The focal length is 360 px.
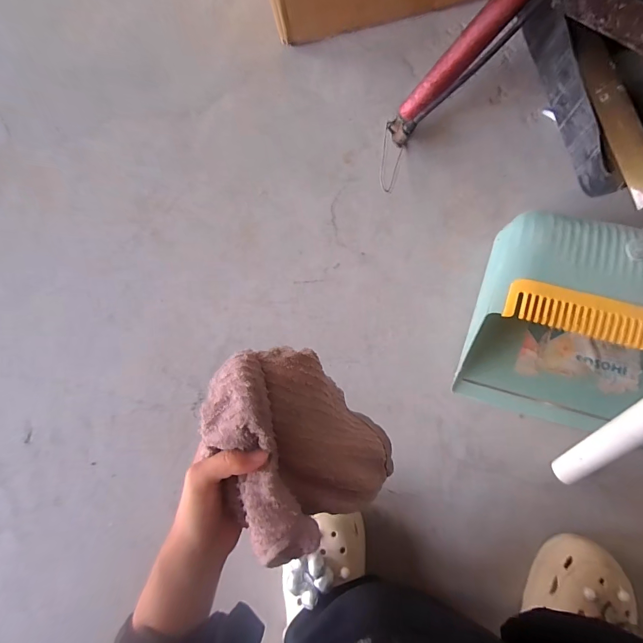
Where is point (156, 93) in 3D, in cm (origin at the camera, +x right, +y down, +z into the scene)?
(-26.0, -36.0, 57.0)

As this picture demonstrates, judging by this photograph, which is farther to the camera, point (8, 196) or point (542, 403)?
point (8, 196)

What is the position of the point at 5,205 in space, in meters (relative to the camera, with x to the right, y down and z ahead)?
(-0.486, -0.178, 0.557)

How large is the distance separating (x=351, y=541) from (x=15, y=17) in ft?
3.15

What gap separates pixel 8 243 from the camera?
1.836ft

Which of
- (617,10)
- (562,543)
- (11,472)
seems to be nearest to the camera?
(617,10)

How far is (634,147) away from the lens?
33.6 cm

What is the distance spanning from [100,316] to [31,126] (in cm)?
32.0

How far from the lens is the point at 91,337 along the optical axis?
0.56 m

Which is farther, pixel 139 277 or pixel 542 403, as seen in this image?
pixel 139 277

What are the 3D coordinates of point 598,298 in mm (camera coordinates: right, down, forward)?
(310, -25, 406)

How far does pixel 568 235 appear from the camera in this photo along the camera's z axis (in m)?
0.42

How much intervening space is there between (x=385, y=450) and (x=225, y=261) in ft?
1.17

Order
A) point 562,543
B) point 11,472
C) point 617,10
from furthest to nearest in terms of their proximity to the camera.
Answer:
point 11,472
point 562,543
point 617,10

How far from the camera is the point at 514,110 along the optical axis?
528mm

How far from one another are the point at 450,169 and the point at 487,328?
23.8cm

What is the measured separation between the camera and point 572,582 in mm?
416

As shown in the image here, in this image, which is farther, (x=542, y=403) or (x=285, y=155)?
(x=285, y=155)

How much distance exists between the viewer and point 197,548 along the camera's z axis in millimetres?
265

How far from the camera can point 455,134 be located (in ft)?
1.74

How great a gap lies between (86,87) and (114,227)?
0.23 meters

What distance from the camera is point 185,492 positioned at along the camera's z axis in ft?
0.86

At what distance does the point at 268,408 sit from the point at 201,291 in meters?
0.33
